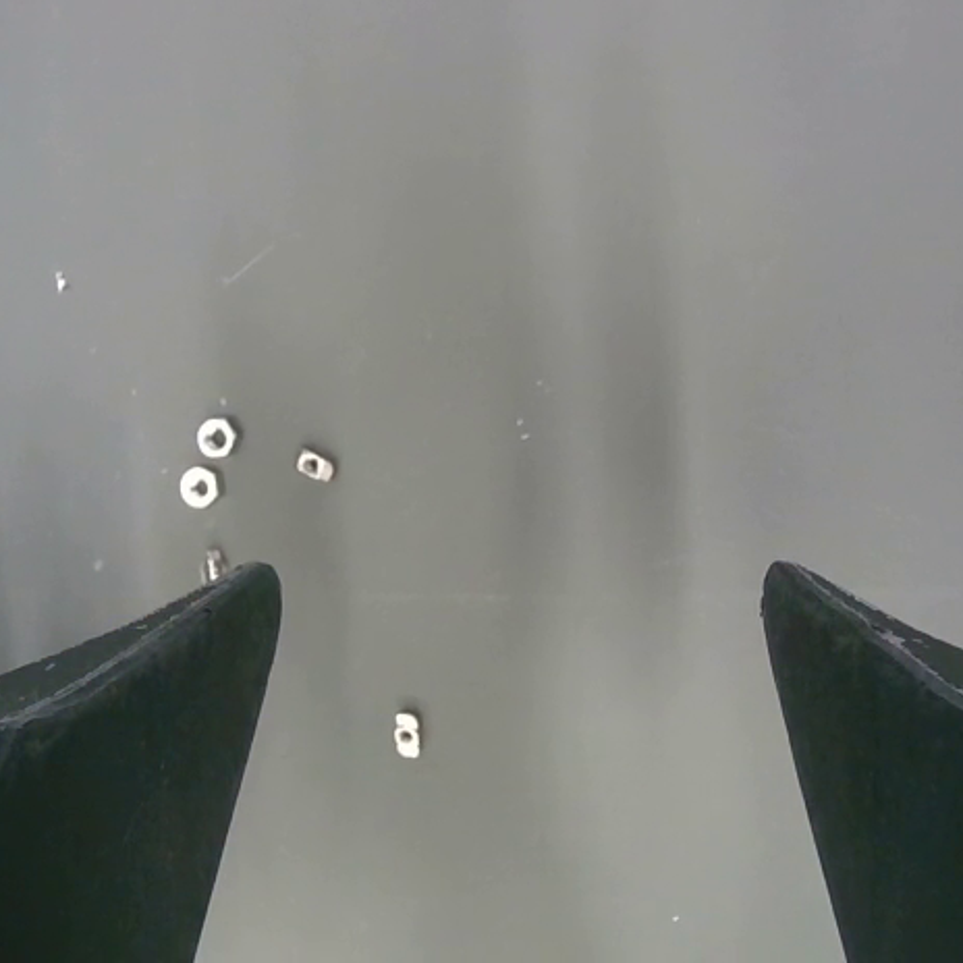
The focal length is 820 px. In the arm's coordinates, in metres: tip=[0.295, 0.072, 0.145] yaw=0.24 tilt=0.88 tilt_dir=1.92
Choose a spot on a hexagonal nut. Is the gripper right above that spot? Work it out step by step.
Hexagonal nut: at (218, 432)
Going straight down, the gripper lands at: (577, 531)
Error right in the picture ≈ -0.131 m
Error up in the picture ≈ 0.035 m
Picture right, in the arm's axes = (cos(yaw), sin(yaw)) = (cos(0.24), sin(0.24)) = (0.971, 0.238)
Picture up, in the arm's axes = (-sin(yaw), cos(yaw)) = (-0.238, 0.971)
Move = error right × picture right + error up × picture up = -0.131 × (0.971, 0.238) + 0.035 × (-0.238, 0.971) = (-0.136, 0.003) m
Target = tip + move = (0.295, 0.072) + (-0.136, 0.003) = (0.159, 0.075) m
Length of the move = √((-0.136)² + 0.003²) = 0.136 m
Lined up (within 0.02 m)? 0.136 ≥ 0.02, so no
